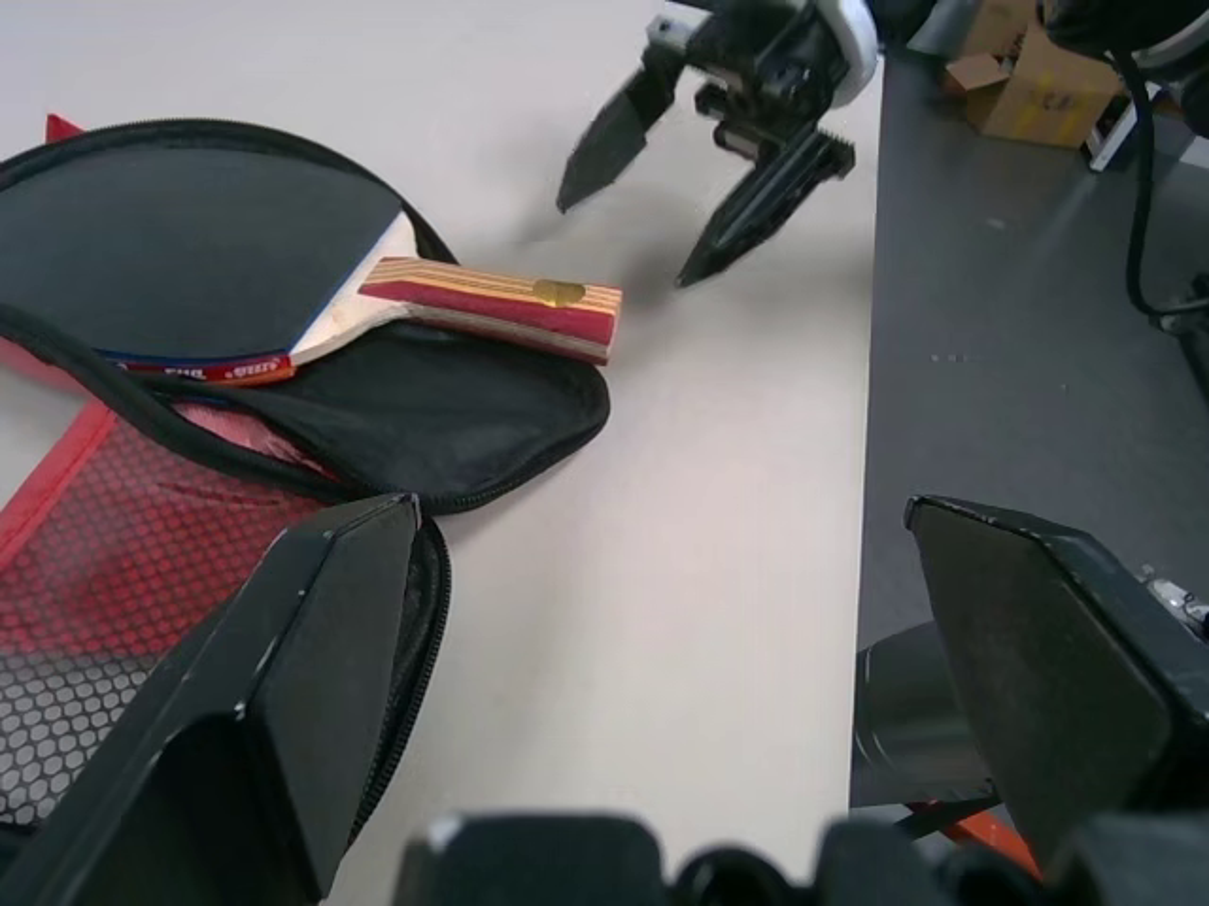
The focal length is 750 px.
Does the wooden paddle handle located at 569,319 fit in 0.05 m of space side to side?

Yes.

